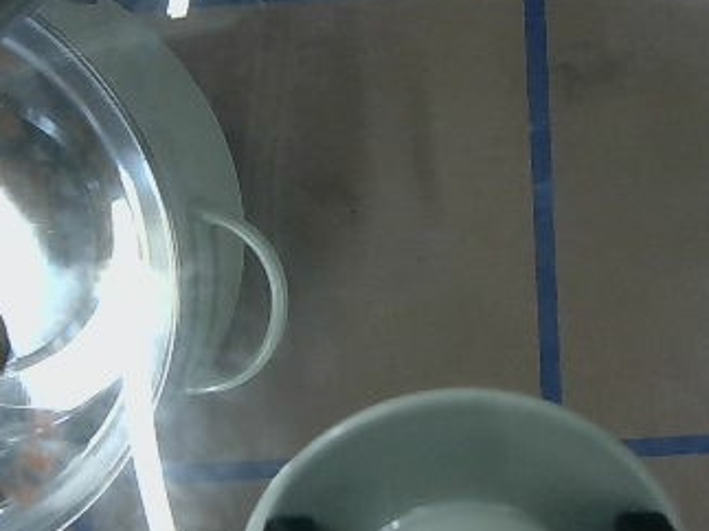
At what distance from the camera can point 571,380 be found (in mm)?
500

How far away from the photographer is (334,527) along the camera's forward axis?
14.8cm

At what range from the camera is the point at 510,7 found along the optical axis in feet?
1.499

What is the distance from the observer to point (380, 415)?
0.507 feet

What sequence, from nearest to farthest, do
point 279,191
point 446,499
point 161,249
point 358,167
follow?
1. point 446,499
2. point 161,249
3. point 279,191
4. point 358,167

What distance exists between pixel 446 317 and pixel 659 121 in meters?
0.135

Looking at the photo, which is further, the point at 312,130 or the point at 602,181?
the point at 602,181

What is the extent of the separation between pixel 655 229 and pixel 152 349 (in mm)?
256

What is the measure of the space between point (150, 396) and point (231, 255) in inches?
2.68

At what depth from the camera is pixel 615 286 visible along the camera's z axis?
19.26 inches

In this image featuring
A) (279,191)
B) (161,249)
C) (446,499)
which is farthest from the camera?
(279,191)

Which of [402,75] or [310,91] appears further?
[402,75]

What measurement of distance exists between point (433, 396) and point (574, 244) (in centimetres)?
34.6

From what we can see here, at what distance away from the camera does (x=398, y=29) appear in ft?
1.502

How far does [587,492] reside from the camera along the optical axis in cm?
14.8

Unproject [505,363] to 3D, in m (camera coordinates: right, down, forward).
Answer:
(0.074, 0.048, 0.498)

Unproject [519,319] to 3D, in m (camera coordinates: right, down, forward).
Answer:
(0.080, 0.026, 0.494)

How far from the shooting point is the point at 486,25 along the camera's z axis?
0.460 m

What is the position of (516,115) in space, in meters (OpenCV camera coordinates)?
(0.076, -0.071, 0.471)

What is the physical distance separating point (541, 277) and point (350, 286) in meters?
0.095

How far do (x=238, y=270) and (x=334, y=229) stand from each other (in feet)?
0.238

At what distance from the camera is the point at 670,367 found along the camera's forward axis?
493 mm

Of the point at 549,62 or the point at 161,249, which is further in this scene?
the point at 549,62
